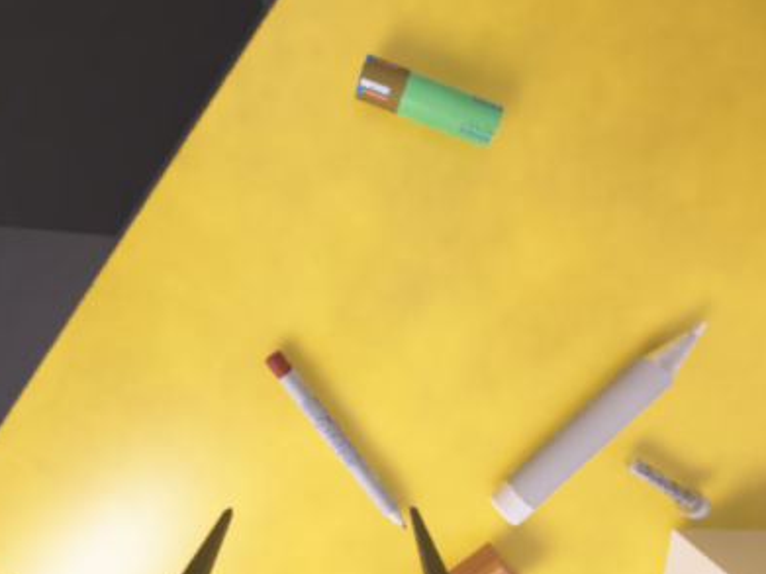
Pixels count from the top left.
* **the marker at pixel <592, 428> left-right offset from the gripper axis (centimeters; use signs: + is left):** -13.5
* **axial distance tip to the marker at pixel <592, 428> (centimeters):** 3.1
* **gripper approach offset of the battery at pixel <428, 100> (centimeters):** 3.5
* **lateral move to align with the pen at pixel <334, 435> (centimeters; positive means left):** -0.4
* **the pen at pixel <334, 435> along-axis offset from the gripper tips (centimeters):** 4.0
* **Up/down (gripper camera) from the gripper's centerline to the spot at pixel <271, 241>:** up
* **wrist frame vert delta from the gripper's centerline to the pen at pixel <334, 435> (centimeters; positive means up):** 1.4
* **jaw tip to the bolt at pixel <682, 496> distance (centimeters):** 19.5
